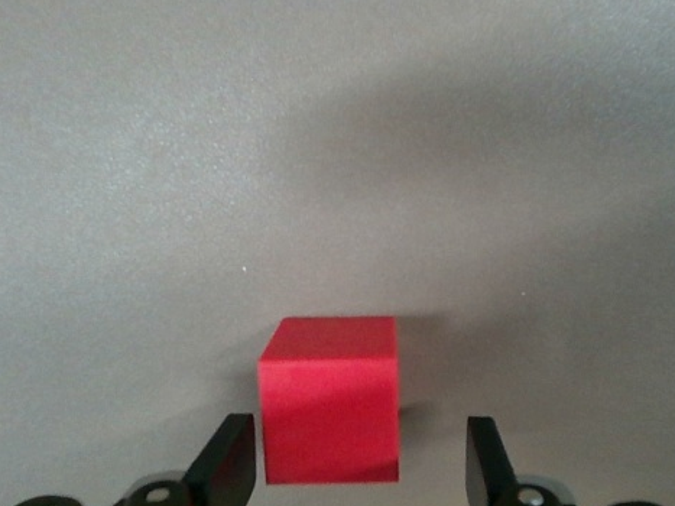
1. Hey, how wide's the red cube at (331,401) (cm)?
3.5 cm
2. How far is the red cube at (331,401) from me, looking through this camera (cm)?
13.9 cm
